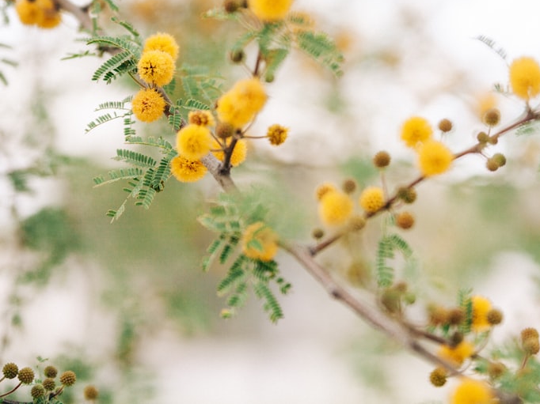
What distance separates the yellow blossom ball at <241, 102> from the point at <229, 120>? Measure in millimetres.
The vector from the yellow blossom ball at <241, 102> to the point at <229, 120> has a length of 7 mm.
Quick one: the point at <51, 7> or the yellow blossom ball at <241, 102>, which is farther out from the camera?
For the yellow blossom ball at <241, 102> versus the point at <51, 7>, the deeper object is the point at <51, 7>.
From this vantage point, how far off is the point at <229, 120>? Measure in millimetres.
The range from the camera to the point at <229, 120> is 216 mm.
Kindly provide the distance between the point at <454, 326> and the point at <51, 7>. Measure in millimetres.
The point at <454, 326> and the point at <51, 7> are 208 mm apart.
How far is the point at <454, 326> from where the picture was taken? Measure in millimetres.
The depth of the point at <454, 326> is 214 mm.
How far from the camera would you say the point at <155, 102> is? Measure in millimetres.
The estimated depth of the point at <155, 102> from the camera is 243 mm.
